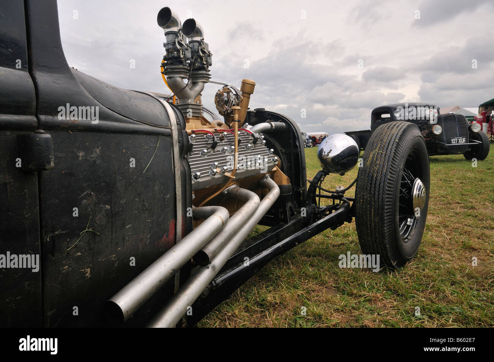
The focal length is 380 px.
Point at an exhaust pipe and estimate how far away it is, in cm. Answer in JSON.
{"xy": [215, 265], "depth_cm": 131.4}
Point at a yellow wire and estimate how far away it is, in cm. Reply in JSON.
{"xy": [166, 82], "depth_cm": 172.9}
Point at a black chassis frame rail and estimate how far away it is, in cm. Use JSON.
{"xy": [268, 250], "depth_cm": 169.7}
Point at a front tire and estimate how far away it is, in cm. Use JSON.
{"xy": [393, 193], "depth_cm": 183.5}
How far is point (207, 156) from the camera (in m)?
1.514
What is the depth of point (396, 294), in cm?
177.2
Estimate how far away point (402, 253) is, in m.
1.935
